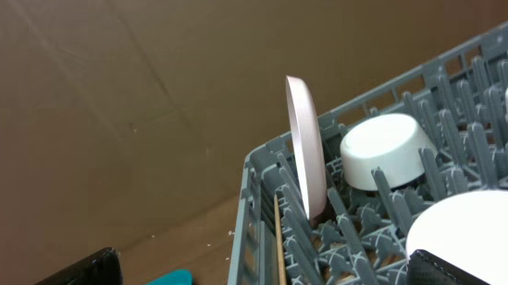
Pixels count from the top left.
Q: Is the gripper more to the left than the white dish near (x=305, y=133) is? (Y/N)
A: Y
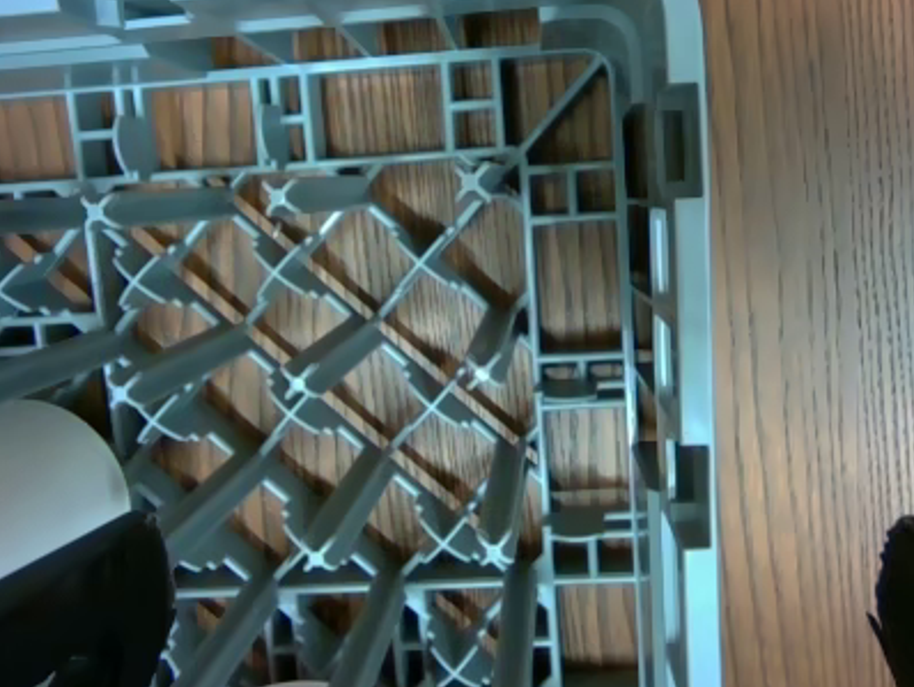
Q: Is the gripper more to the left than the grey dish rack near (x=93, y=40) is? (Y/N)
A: N
